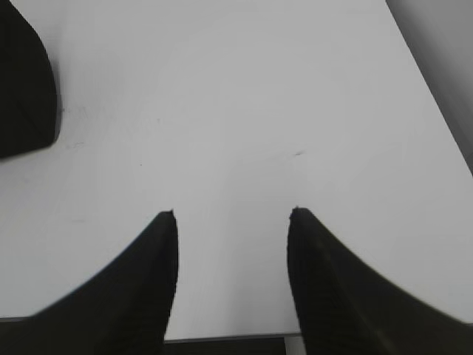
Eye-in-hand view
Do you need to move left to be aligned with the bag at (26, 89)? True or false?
True.

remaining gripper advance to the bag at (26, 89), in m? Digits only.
0.271

